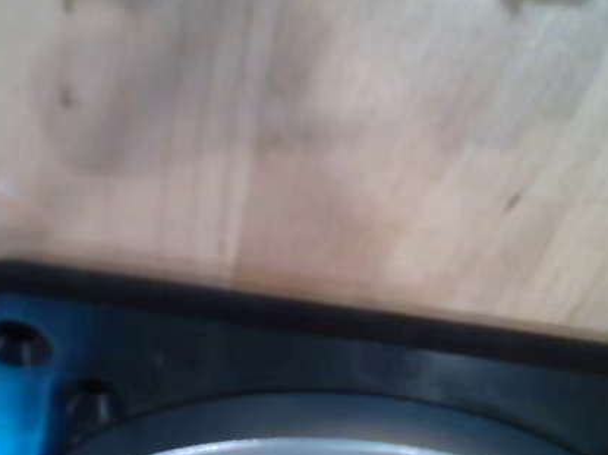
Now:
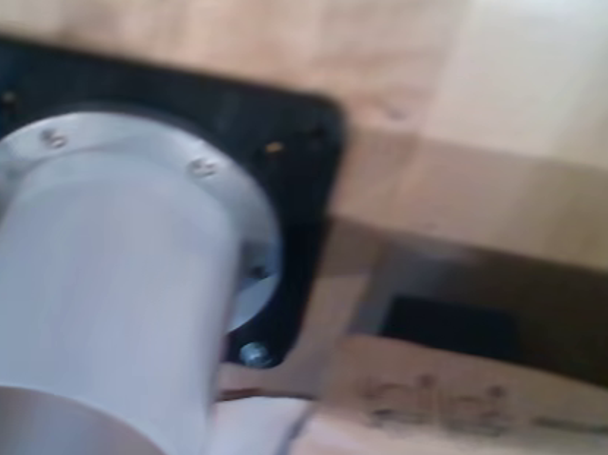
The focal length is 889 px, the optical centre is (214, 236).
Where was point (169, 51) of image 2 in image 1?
[483, 299]
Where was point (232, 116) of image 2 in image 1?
[604, 417]
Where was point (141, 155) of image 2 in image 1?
out of view
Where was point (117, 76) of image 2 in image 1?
[364, 354]
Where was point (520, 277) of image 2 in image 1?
out of view
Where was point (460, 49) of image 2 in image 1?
out of view
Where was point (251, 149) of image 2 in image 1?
out of view
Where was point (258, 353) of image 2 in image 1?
out of view
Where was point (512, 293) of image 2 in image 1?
out of view
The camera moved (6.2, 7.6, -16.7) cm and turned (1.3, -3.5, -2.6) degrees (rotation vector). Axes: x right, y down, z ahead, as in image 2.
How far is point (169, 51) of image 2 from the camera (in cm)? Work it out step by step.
Same point in image 1: (483, 299)
Lens distortion: small
Without the rotation = (483, 299) rotated by (-1.3, 3.5, 2.6) degrees = (540, 334)
Parallax in x = 540 - 169 = 371 px
Pixels from centre = 540 - 214 = 326 px
Depth = (focal length * move right - pixels from centre * move ahead) / parallax = (889 * 6.2 - 326 * (-16.7)) / 371 = (5511.8 - (-5444.2)) / 371 = 10956 / 371 = 29.5 cm
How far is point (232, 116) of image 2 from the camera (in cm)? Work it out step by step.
Same point in image 1: (604, 417)
Lens distortion: small
Without the rotation = (604, 417) rotated by (-1.3, 3.5, 2.6) degrees = (663, 463)
Parallax in x = 663 - 232 = 431 px
Pixels from centre = 663 - 214 = 449 px
Depth = (focal length * move right - pixels from centre * move ahead) / parallax = (889 * 6.2 - 449 * (-16.7)) / 431 = (5511.8 - (-7498.3)) / 431 = 13010.1 / 431 = 30.2 cm
